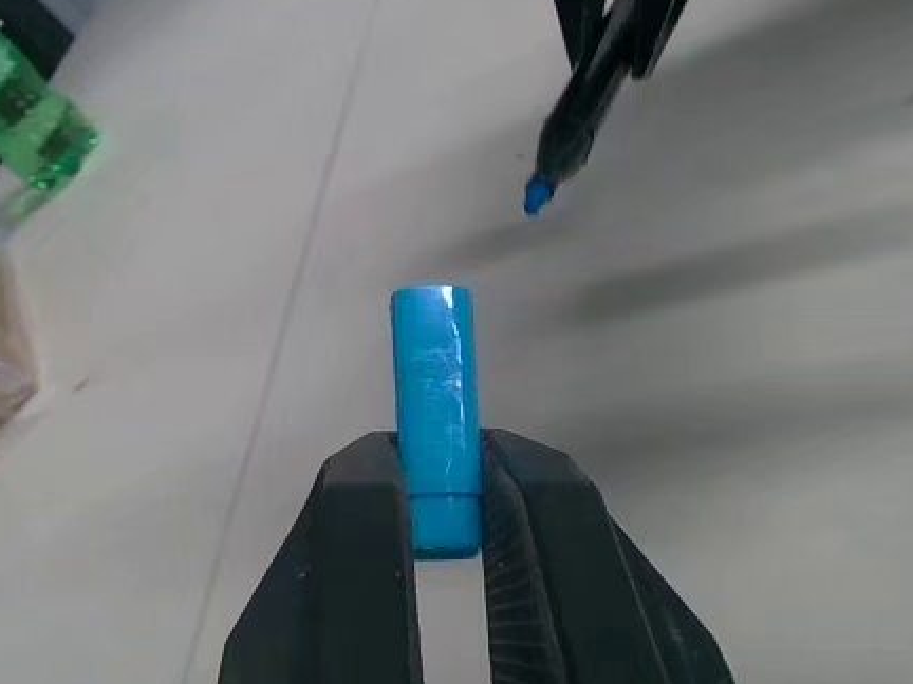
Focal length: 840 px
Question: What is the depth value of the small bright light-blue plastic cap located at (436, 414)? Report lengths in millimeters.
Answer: 98 millimeters

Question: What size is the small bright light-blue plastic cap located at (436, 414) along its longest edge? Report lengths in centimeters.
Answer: 3.3 centimeters

